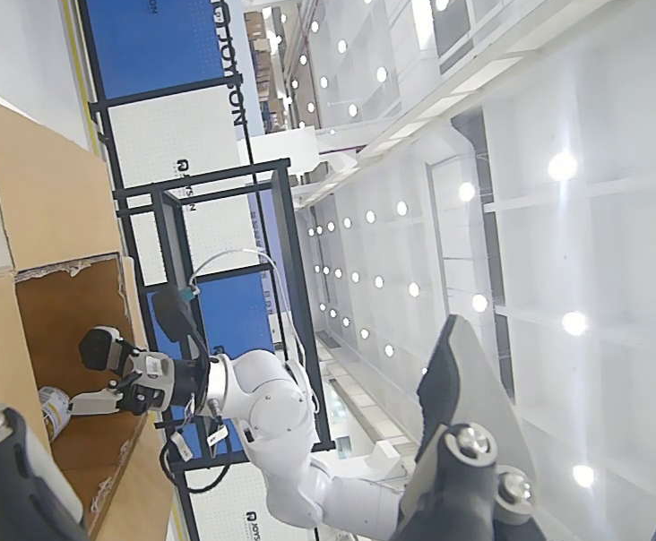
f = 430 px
In this image, the depth of point x=548, y=338 is roughly 509cm.
In this image, the depth of point x=591, y=243 is roughly 466cm.
In this image, the depth of the box located at x=47, y=326 is roughly 52cm.
In this image, the depth of point x=82, y=485 is roughly 39cm.
In this image, the depth of point x=67, y=385 is roughly 54cm.
In this image, the depth of point x=256, y=324 is roughly 340cm.
